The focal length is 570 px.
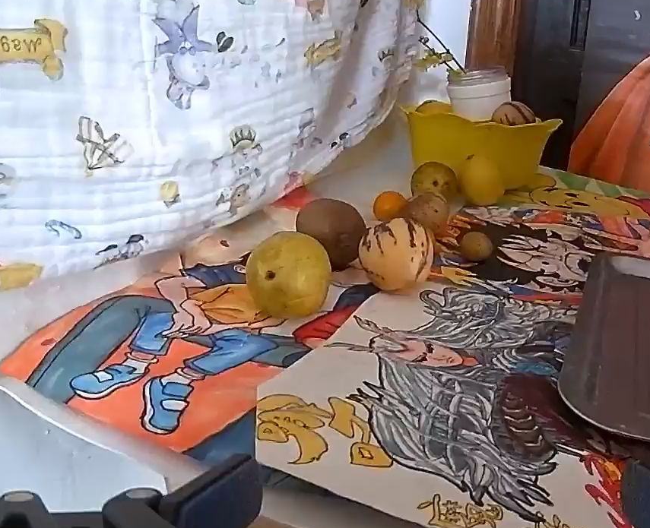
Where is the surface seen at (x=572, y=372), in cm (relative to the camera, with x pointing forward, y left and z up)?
(26.6, -12.7, -5.5)

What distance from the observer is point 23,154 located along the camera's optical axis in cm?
24.8

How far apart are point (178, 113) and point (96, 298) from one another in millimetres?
128

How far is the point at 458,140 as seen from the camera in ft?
2.132

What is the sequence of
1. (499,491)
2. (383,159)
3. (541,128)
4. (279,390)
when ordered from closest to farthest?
(499,491) < (279,390) < (541,128) < (383,159)

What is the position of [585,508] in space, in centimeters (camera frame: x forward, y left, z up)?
(17.7, -9.4, -9.0)

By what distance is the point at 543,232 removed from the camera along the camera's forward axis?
55.2 cm

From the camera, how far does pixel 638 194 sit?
739mm

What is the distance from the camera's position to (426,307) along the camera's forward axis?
368mm

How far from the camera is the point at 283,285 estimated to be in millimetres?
323

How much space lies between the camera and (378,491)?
0.189 meters

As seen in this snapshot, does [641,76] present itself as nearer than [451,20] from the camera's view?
No

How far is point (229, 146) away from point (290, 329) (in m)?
0.135

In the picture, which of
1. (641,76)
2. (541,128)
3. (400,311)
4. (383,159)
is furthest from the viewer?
(641,76)

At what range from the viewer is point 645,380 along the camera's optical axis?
281mm

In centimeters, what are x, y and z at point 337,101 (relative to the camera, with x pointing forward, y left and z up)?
(56.6, -0.9, 16.7)

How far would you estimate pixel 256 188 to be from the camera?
0.441m

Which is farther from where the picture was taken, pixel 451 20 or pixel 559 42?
pixel 559 42

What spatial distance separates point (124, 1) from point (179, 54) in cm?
5.6

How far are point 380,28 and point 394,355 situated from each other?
0.434m

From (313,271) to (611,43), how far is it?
2.865 feet

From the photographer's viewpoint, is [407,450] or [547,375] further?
[547,375]

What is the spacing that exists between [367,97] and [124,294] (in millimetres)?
363
